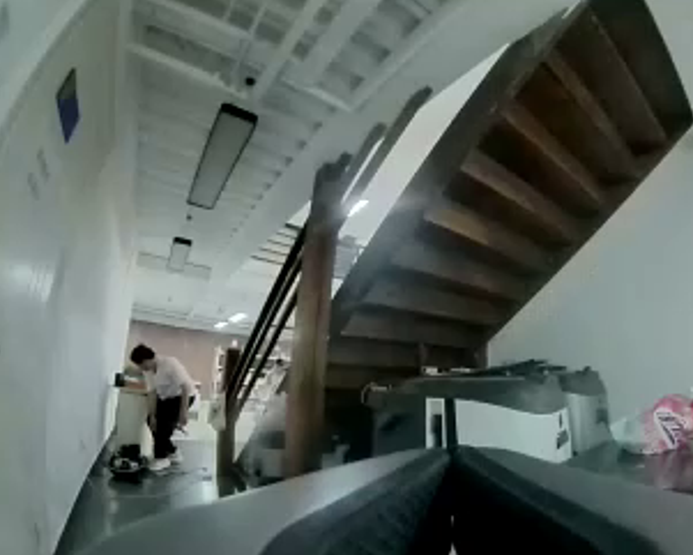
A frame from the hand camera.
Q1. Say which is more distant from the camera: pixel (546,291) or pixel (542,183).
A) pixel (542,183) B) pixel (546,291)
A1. B)

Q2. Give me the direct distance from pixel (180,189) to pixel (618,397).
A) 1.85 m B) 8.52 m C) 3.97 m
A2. C)

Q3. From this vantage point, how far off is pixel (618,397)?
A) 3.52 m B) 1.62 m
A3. B)

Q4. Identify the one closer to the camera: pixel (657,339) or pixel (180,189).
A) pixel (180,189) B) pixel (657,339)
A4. B)

